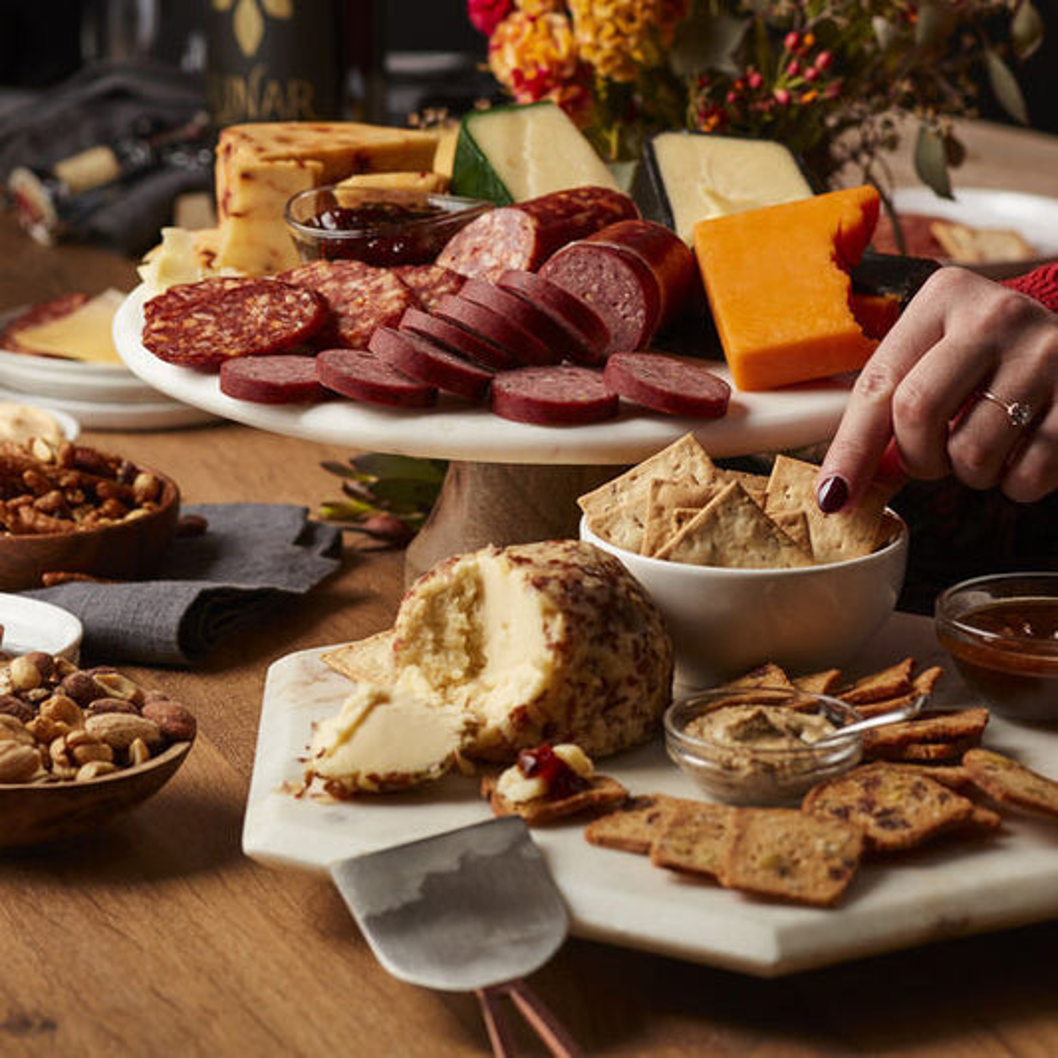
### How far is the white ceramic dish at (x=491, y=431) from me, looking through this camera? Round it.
Somewhere near 93cm.

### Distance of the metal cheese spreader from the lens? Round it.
It's roughly 76cm from the lens.

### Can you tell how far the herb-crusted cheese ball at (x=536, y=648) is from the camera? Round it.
About 84cm.

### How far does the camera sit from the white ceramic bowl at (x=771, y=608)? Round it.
Roughly 88cm from the viewpoint.

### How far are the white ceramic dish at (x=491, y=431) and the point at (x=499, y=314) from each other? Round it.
Estimated: 6cm.

